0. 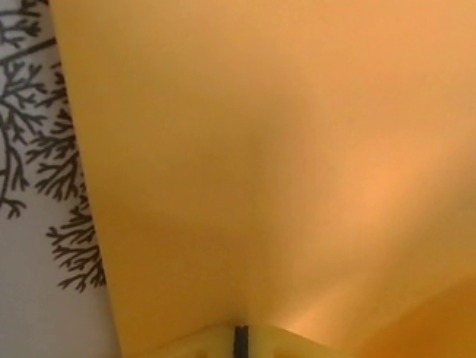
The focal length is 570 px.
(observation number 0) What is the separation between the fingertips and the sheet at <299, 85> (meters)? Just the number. 0.046
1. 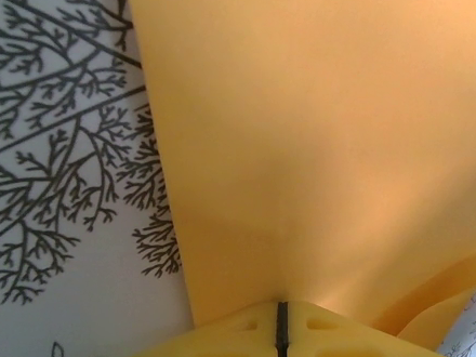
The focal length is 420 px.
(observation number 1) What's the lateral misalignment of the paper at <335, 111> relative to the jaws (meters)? 0.010 to the right
